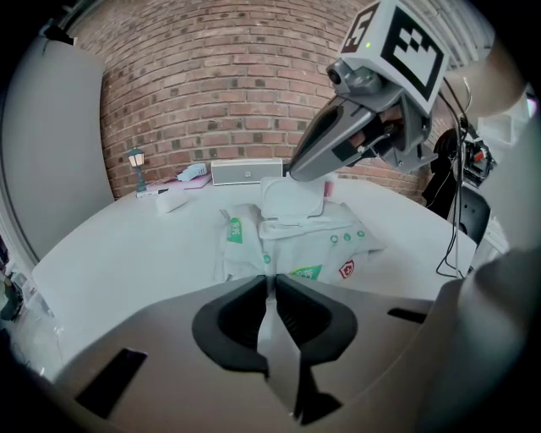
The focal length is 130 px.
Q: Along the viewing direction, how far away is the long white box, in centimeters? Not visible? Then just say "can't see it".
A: 41.2 centimeters
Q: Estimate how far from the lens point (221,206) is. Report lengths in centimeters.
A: 27.1 centimeters
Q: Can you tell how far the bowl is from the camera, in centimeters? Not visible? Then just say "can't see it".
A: can't see it
